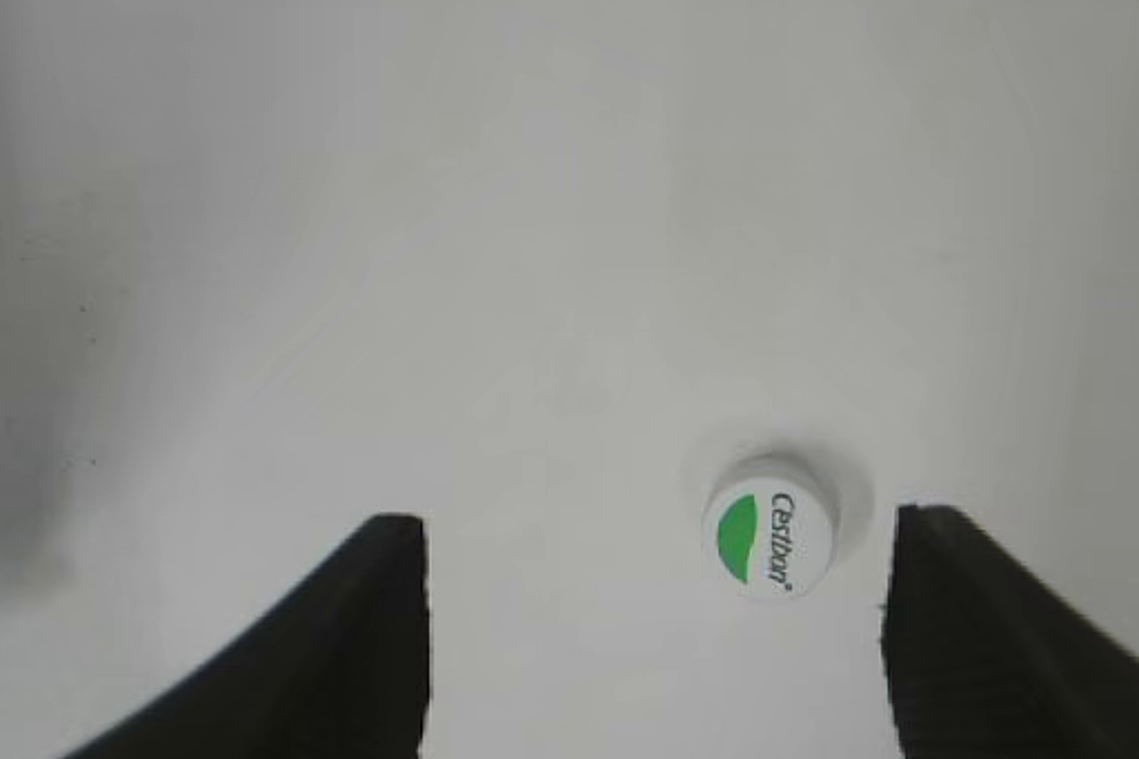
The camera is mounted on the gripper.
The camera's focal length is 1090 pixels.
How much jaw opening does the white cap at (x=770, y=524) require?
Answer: 2.8 centimeters
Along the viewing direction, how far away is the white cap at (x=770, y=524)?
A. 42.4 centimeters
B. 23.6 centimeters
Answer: B
